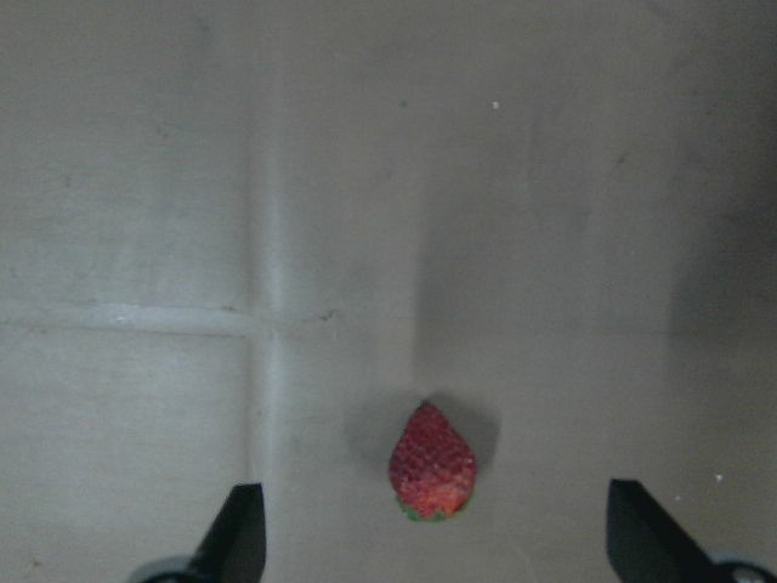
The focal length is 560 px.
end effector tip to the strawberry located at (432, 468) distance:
3.0 cm.
